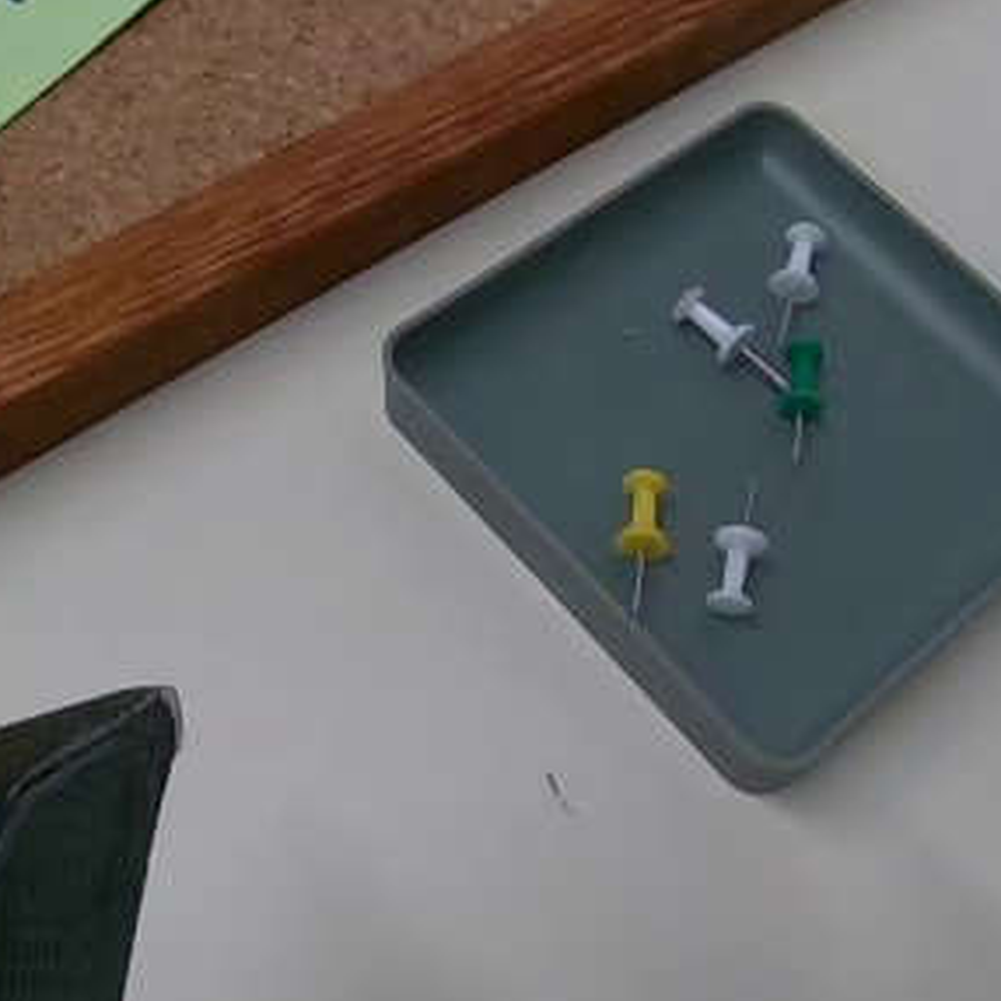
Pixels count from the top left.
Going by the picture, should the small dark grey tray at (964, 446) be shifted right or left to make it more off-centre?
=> Right
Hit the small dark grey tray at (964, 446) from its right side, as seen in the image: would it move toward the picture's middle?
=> Yes
